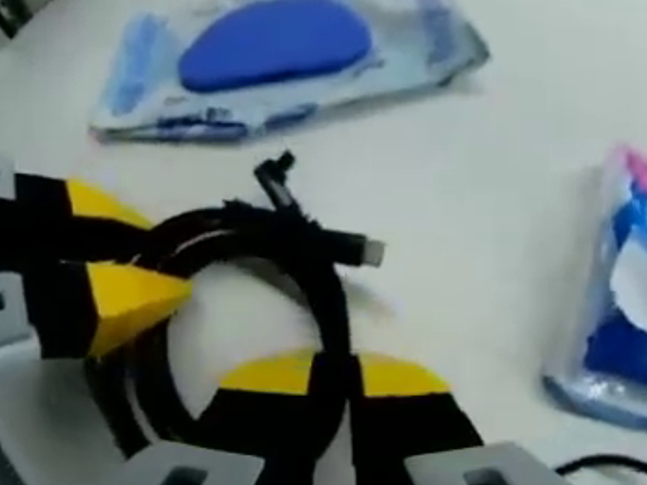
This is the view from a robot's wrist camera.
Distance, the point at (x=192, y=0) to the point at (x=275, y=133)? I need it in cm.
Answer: roughly 17.6 cm
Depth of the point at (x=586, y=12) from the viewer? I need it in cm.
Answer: roughly 18.4 cm
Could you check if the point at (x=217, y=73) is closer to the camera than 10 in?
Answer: yes
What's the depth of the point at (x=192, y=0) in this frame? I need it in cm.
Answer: roughly 25.9 cm
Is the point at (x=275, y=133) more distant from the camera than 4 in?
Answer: yes
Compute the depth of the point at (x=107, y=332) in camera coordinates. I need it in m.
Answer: roughly 0.108 m
